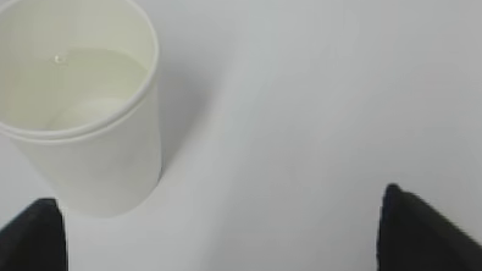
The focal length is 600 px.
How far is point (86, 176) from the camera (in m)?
0.243
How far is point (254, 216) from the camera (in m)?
0.281
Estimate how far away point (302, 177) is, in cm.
29.2
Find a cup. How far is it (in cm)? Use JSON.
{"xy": [60, 66], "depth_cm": 28.2}
